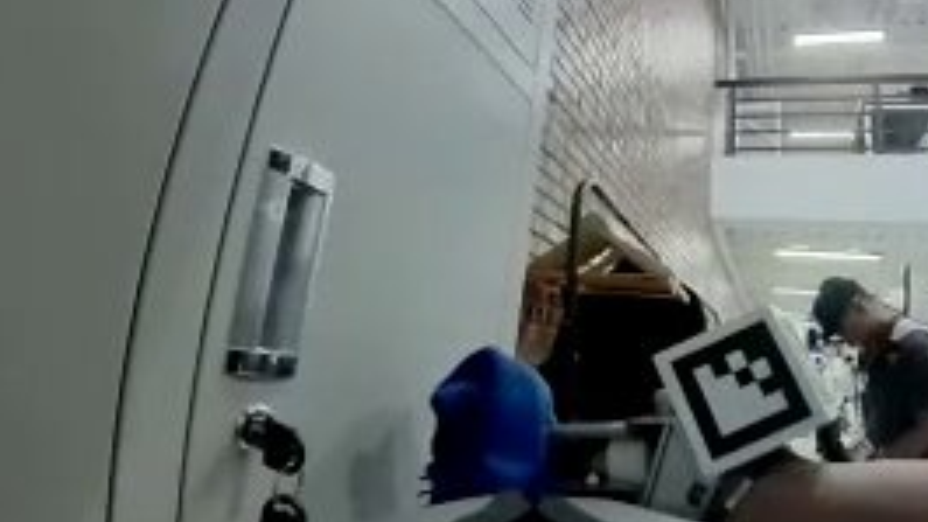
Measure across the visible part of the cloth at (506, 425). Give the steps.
Real span ≈ 6.6 cm
Edges: (435, 425), (555, 425)
Apparent span = 555 − 435 = 120 px
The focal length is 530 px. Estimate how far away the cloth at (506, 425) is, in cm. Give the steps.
Depth = focal length × real span ÷ apparent span = 530 × 6.6 ÷ 120 = 29.1 cm
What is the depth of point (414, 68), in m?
0.32
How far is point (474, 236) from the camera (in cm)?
38.4
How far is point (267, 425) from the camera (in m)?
0.21
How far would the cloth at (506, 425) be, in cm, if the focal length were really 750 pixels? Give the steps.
Depth = focal length × real span ÷ apparent span = 750 × 6.6 ÷ 120 = 41.2 cm
